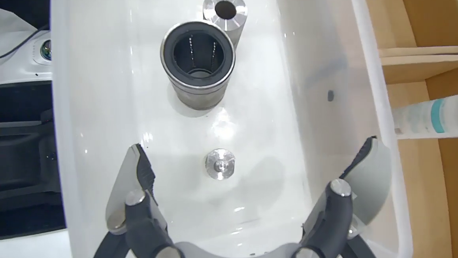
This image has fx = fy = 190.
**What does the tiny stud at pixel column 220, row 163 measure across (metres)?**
It measures about 0.030 metres.

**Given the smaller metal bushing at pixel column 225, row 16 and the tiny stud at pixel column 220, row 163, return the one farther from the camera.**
I'd go with the tiny stud.

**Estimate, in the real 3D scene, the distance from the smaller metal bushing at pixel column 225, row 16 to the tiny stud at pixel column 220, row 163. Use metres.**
The distance is about 0.134 metres.

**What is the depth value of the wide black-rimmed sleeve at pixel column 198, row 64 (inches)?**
7.1 inches.

